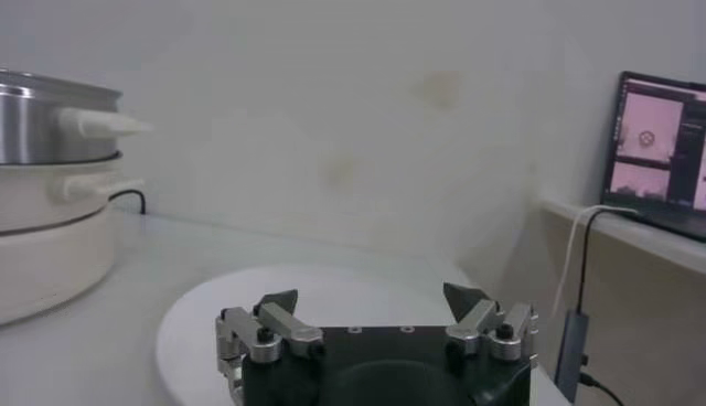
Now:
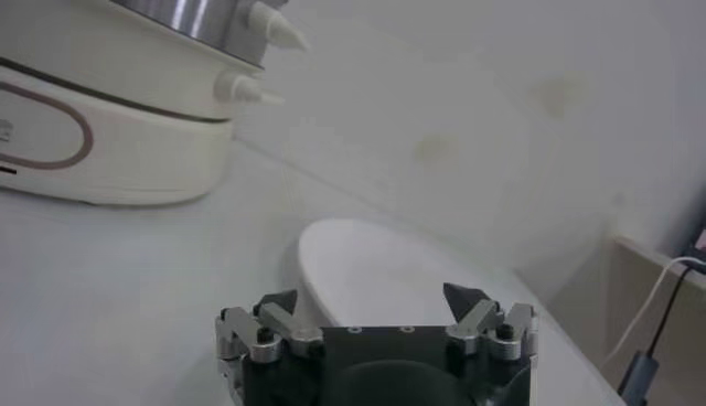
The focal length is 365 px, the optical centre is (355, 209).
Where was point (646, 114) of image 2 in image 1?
[525, 83]
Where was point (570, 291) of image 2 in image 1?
[516, 266]
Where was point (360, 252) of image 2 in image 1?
[257, 297]
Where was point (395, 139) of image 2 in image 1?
[302, 173]
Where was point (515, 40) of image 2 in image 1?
[381, 52]
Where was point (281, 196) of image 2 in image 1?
[191, 262]
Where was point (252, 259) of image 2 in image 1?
[130, 340]
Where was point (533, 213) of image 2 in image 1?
[454, 203]
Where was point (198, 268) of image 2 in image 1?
[60, 368]
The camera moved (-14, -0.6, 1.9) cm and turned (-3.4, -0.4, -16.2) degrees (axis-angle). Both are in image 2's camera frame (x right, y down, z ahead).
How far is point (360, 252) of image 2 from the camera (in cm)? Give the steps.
Match in image 1: (257, 297)
Lens distortion: small
Corrected for the turn = (257, 297) rotated by (3.4, 0.4, 16.2) degrees = (243, 245)
Parallax in x = 243 - 360 = -117 px
Pixels from centre = 243 - 355 = -112 px
Depth = (focal length × move right - pixels from centre × move ahead) / parallax = (365 × (-14) - (-112) × 1.9) / (-117) = (-5110 - (-212.8)) / (-117) = -4897.2 / (-117) = 41.9 cm
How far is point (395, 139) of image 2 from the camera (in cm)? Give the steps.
Match in image 1: (302, 173)
Lens distortion: small
Corrected for the turn = (302, 173) rotated by (3.4, 0.4, 16.2) degrees = (319, 138)
Parallax in x = 319 - 395 = -76 px
Pixels from centre = 319 - 355 = -36 px
Depth = (focal length × move right - pixels from centre × move ahead) / parallax = (365 × (-14) - (-36) × 1.9) / (-76) = (-5110 - (-68.4)) / (-76) = -5041.6 / (-76) = 66.3 cm
